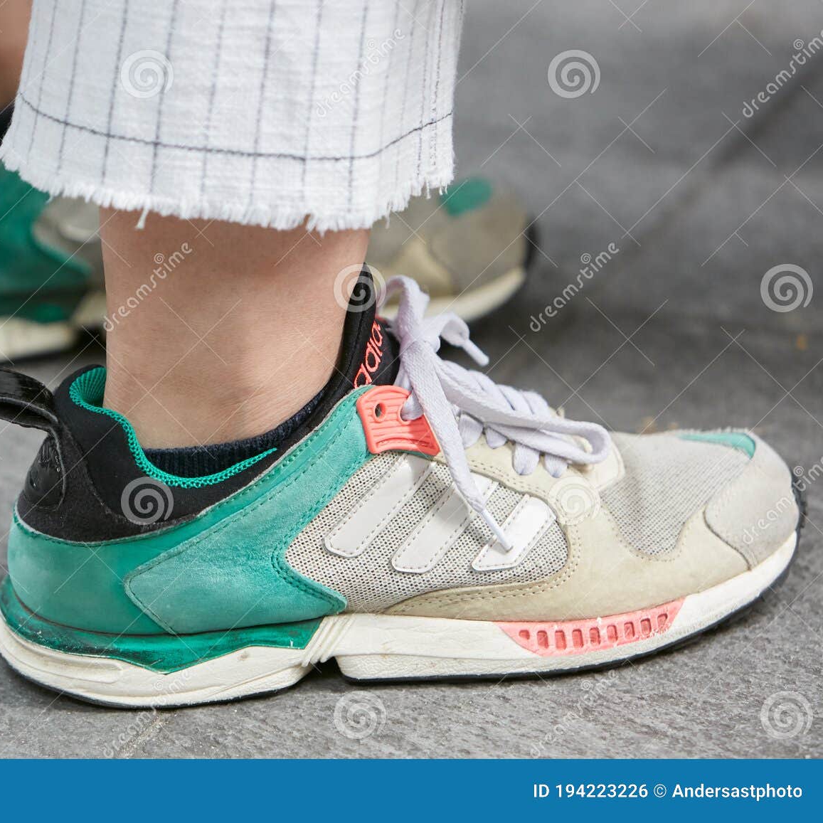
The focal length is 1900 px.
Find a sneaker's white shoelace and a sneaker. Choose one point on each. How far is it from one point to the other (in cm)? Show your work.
Sneaker's white shoelace: at (477, 402), depth ≈ 67.0 cm
Sneaker: at (373, 534), depth ≈ 66.2 cm
Offset in the image plane ≈ 5.9 cm
Depth offset = 67.0 − 66.2 = 0.8 cm
Straight-line distance = √(offset in the image plane² + depth offset²) = √(5.9² + 0.8²) = 6.0 cm
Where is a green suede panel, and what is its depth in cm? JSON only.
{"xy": [200, 553], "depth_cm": 65.2}
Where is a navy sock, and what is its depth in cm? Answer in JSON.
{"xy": [225, 451], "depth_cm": 65.3}
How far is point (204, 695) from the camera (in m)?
0.673
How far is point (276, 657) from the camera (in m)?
0.673
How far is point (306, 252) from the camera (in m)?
0.630
